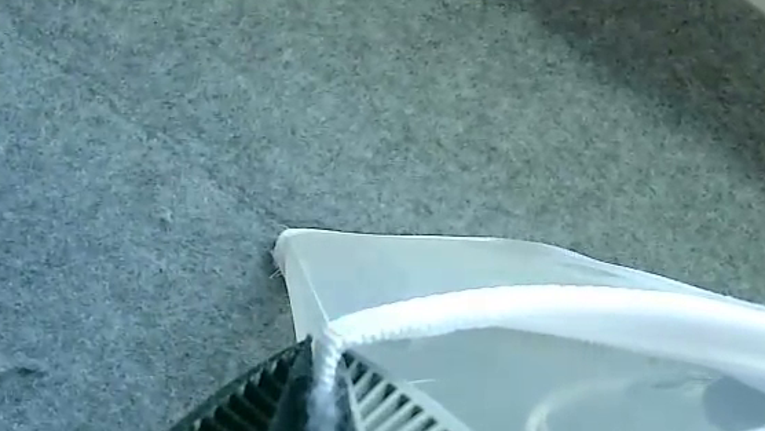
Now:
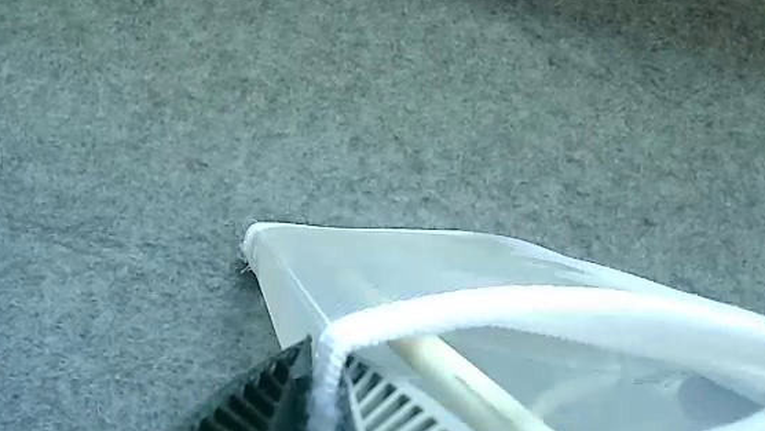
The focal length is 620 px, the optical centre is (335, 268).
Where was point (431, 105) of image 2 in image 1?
[660, 242]
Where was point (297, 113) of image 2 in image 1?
[531, 199]
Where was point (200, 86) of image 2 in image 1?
[451, 138]
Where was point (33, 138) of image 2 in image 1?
[288, 127]
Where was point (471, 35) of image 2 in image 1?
[721, 190]
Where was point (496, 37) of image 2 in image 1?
[744, 202]
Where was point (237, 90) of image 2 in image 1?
[483, 155]
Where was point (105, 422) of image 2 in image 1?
hidden
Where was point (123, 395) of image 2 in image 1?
hidden
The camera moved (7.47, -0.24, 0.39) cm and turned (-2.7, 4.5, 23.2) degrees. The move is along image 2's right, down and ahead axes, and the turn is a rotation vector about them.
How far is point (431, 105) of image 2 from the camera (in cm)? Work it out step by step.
In image 1: (660, 242)
Lens distortion: small
Without the rotation = (660, 242) rotated by (2.7, -4.5, -23.2) degrees = (563, 102)
Shift in x = 563 - 431 = 132 px
Pixels from centre = 563 - 335 = 228 px
Depth = (focal length * move right - pixels from centre * move ahead) / shift = (620 * 7.47 - 228 * 0.39) / 132 = (4631.4 - 88.92) / 132 = 4542.48 / 132 = 34.4 cm
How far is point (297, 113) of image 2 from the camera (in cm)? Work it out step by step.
In image 1: (531, 199)
Lens distortion: small
Without the rotation = (531, 199) rotated by (2.7, -4.5, -23.2) degrees = (433, 110)
Shift in x = 433 - 297 = 136 px
Pixels from centre = 433 - 335 = 98 px
Depth = (focal length * move right - pixels from centre * move ahead) / shift = (620 * 7.47 - 98 * 0.39) / 136 = (4631.4 - 38.22) / 136 = 4593.18 / 136 = 33.8 cm
